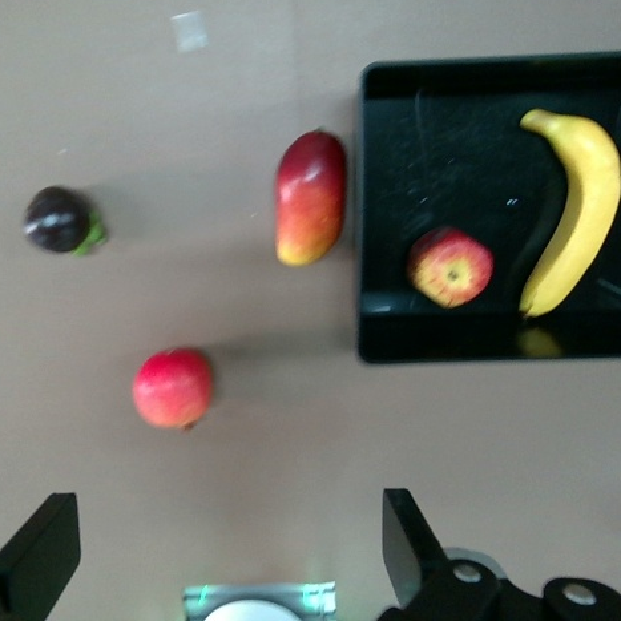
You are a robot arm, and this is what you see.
- How far do I need to slide sideways to line up with the banana at x=583, y=145? Give it in centimetres. Leave out the unit. Use signs: + is right.
= 28.5
- How far do I need to slide sideways to line up with the red apple at x=450, y=265? Give it in centimetres. Leave out the unit. Use signs: + is right.
= 17.2
- Estimate how much forward motion is left before the fingertips draw even with the red apple at x=450, y=265. Give it in centimetres. Leave out the unit.
= 29.6
